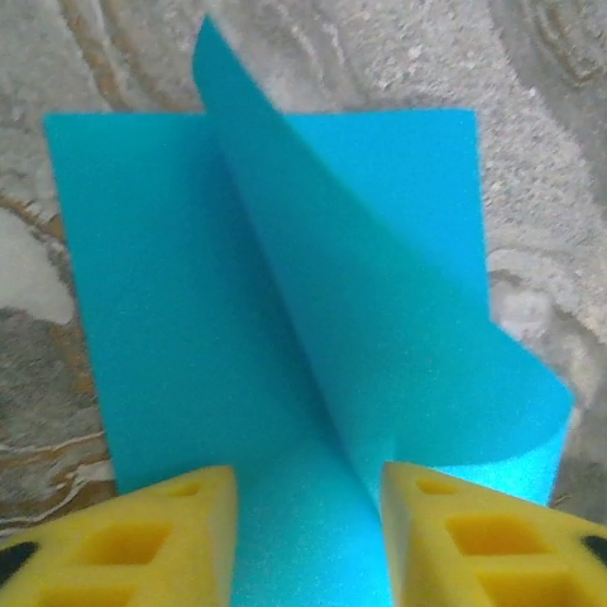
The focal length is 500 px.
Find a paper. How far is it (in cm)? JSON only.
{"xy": [280, 268], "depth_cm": 9.4}
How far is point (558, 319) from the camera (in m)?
0.154
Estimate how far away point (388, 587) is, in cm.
11.2
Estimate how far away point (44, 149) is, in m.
0.078
